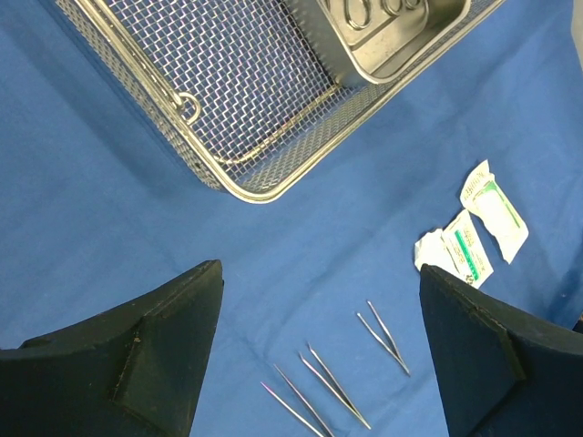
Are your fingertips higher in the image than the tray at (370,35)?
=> No.
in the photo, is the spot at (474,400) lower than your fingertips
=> Yes.
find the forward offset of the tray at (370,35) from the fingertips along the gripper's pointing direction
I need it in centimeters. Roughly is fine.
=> 27 cm.
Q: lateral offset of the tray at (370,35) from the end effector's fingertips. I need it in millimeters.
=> Right 43 mm.
